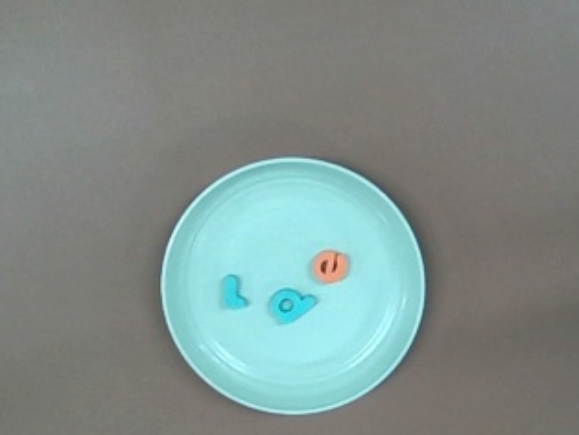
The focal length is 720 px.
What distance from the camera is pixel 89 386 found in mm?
577

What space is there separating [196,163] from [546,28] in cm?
27.8

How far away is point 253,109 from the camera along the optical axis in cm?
54.6

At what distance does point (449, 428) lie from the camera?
22.59 inches

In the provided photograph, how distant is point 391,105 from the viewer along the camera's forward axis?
54.3cm

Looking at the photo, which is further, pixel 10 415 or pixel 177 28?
pixel 10 415

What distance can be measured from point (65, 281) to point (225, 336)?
0.13 metres

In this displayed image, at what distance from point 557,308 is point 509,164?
12.3 centimetres

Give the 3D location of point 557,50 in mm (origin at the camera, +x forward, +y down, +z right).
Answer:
(535, -123, 199)

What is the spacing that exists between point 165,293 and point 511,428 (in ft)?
1.00

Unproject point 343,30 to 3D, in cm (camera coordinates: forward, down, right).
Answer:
(53.7, -13.5, 4.0)

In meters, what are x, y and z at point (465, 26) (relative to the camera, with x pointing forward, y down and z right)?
(0.535, -0.138, 0.130)

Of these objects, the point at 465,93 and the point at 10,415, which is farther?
the point at 10,415

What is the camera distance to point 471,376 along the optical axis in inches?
22.34

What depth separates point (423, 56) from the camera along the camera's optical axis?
0.54 metres

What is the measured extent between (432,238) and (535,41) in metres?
0.16

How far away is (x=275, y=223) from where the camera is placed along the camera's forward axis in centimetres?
55.3

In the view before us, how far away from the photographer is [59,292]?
567mm

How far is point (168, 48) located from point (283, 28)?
85 mm

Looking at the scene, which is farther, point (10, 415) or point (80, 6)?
point (10, 415)

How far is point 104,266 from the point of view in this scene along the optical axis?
0.56 meters
